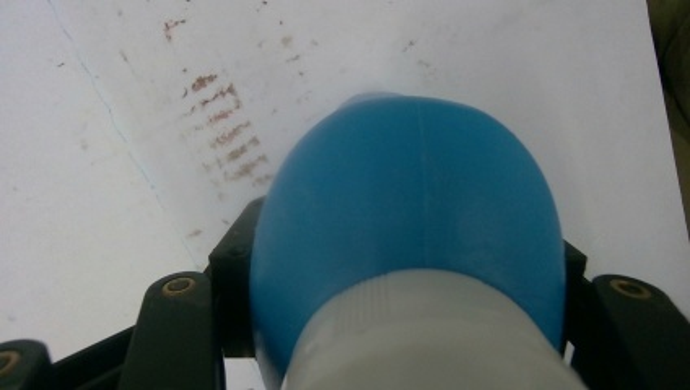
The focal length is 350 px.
pixel (256, 371) depth value = 0.258 meters
pixel (414, 67) depth value = 0.203 meters
the bottle at pixel (407, 220) depth value = 0.067 meters
pixel (575, 228) depth value = 0.223 meters
